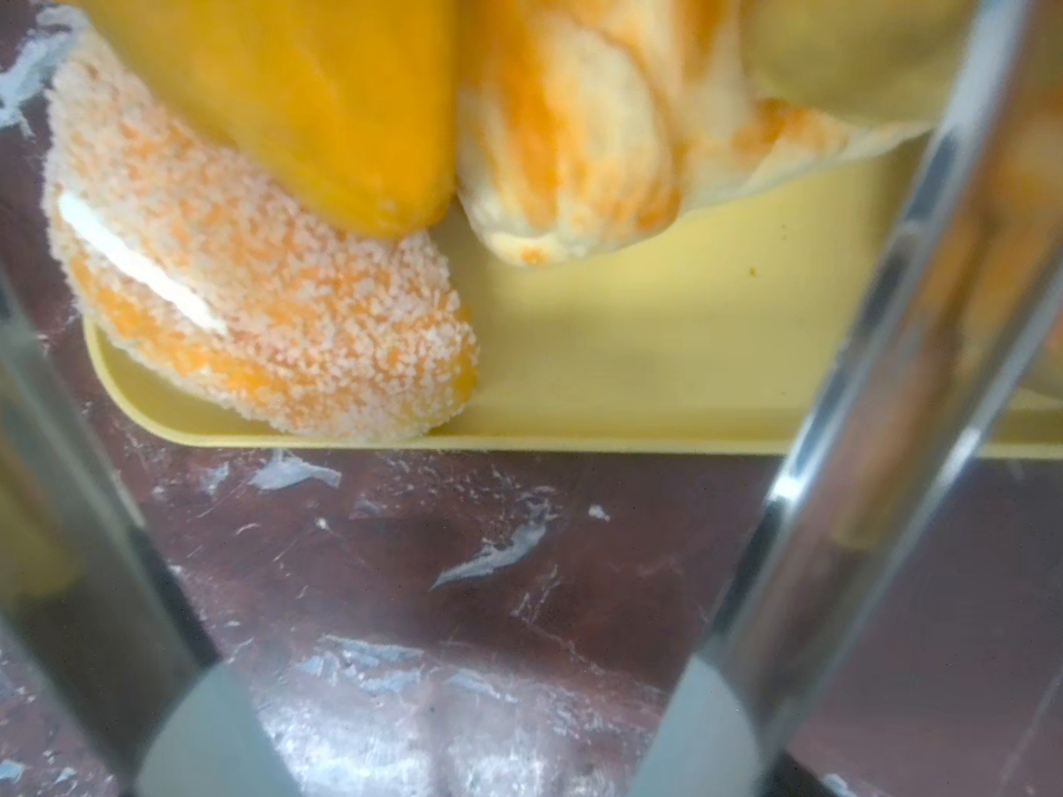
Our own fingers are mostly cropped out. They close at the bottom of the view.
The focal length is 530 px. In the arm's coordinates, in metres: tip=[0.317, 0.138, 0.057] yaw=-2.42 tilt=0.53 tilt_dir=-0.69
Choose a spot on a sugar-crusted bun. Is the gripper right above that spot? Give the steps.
Sugar-crusted bun: pixel (256, 324)
Where the gripper would land: (493, 674)
Error right in the image: about -0.041 m
Error up in the image: about 0.075 m
Image right, in the arm's axes = (cos(yaw), sin(yaw)) = (cos(-2.42), sin(-2.42)) = (-0.751, -0.661)
Image up, in the arm's axes = (-sin(yaw), cos(yaw)) = (0.661, -0.751)
Move = error right * image right + error up * image up = -0.041 * (-0.751, -0.661) + 0.075 * (0.661, -0.751) = (0.080, -0.029) m
New position = tip + move = (0.317, 0.138) + (0.080, -0.029) = (0.397, 0.109) m
Length of the move = sqrt(0.080^2 + (-0.029)^2) = 0.085 m
Lined up (within 0.02 m)? 0.085 >= 0.02, so no
